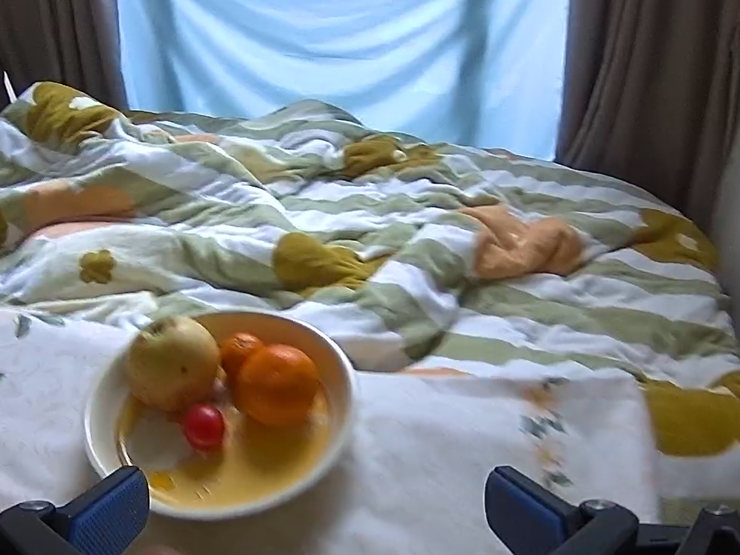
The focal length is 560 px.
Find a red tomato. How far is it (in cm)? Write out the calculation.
Location: (203, 425)
Opposite edges: (203, 403), (203, 451)
Span in the image = 451 - 403 = 48 px
Real span ≈ 3.2 cm
Depth = focal length * real span / span in the image = 560 * 3.2 / 48 = 37.3 cm
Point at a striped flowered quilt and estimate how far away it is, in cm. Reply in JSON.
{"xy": [430, 258], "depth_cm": 78.7}
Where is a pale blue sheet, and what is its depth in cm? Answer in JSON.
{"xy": [430, 26], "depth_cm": 126.6}
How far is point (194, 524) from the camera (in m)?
0.34
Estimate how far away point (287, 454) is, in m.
0.37
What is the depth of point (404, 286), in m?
0.73
